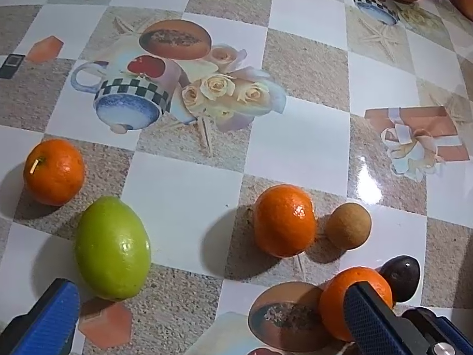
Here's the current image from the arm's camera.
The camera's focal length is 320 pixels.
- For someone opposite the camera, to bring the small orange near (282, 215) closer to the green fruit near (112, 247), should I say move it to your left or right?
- Right
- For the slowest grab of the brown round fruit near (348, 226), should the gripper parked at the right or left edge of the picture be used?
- Left
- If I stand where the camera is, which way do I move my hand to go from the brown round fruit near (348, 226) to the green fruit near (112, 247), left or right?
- Left
